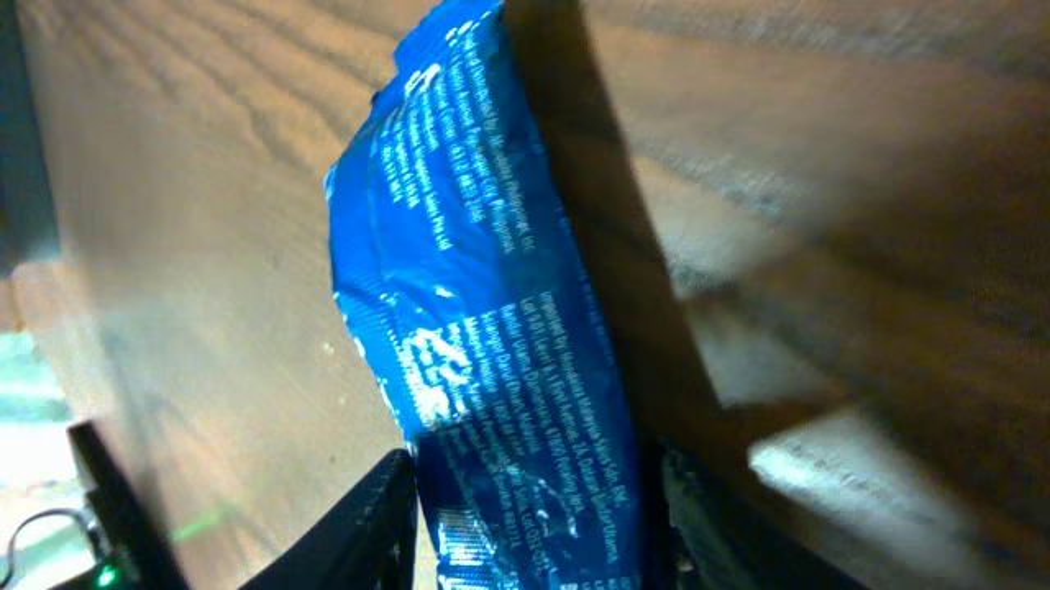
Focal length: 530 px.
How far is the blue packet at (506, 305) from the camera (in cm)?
8.7
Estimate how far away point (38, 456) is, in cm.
86.9
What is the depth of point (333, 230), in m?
0.09
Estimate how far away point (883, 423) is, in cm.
7.2
